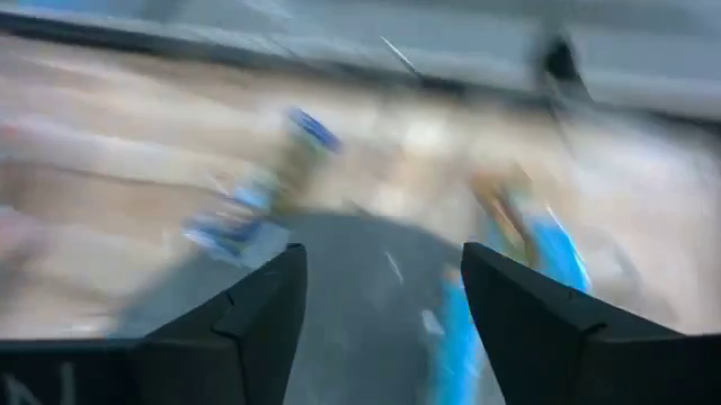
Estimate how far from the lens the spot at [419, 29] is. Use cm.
35.1

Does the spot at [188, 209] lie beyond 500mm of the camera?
No

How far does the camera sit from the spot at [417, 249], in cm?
28.3

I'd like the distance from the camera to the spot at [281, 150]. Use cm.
32.6

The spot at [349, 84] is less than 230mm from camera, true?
No

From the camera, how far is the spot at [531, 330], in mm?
71

